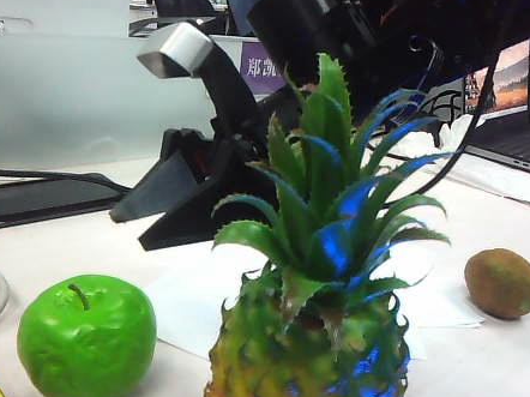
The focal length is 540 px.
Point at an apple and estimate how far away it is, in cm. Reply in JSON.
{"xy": [88, 332], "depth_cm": 30.6}
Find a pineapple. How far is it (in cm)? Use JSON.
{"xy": [308, 356], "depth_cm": 23.8}
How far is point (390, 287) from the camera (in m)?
0.243
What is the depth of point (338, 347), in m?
0.235
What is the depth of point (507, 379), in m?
0.414
